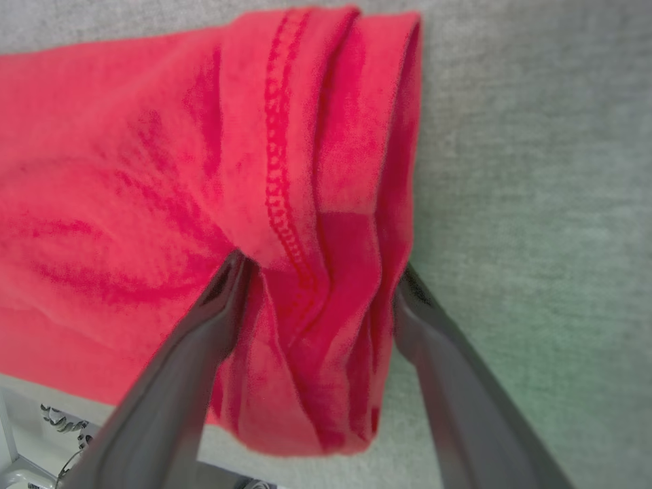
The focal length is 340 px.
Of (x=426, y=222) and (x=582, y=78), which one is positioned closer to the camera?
(x=582, y=78)

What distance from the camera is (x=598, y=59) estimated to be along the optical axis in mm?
62

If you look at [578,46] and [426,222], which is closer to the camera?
[578,46]

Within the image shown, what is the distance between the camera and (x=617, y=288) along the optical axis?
0.248 feet

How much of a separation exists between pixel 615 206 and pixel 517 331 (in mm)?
37

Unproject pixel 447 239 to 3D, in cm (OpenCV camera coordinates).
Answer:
(3.1, -0.1, 8.6)

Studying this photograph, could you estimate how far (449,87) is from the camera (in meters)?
0.073

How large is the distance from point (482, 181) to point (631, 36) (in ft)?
0.119

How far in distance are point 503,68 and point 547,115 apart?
1.3 cm

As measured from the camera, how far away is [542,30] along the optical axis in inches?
2.51

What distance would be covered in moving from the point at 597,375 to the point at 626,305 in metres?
0.020

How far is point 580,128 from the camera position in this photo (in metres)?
0.067

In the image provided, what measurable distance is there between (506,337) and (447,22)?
7.7 cm

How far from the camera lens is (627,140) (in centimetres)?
6.5

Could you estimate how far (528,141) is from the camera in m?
0.072

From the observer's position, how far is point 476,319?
0.090 metres

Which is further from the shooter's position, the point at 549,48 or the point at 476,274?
the point at 476,274

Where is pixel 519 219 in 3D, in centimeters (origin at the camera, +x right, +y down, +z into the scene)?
(4.5, -0.6, 7.8)

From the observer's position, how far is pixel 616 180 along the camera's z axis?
2.67 inches

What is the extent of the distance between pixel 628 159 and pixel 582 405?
6.3cm

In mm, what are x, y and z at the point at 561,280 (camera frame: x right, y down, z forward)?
(55, 9, 79)
